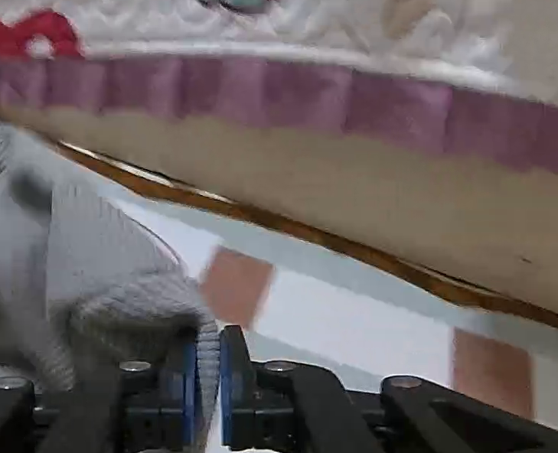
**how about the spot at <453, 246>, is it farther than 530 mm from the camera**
No.

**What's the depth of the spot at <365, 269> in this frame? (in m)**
0.423 m.

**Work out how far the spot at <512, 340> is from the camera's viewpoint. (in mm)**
401 mm.

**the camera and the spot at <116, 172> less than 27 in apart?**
Yes.

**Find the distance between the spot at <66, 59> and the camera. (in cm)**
40.0 cm.

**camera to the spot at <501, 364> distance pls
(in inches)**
15.0 in.

